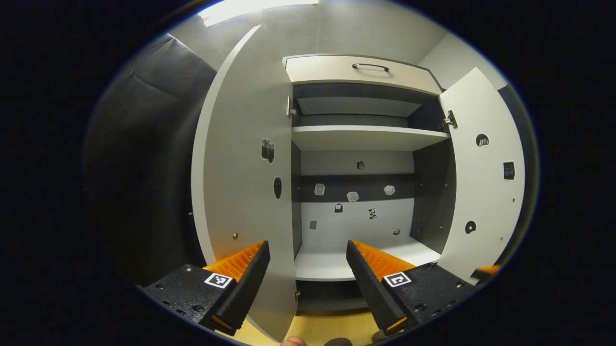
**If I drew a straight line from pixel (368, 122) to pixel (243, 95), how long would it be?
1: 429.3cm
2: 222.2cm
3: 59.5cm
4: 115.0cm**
3

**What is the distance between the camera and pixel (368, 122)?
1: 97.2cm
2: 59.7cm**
2

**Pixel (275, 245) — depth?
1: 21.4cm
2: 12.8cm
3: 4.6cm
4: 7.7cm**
1

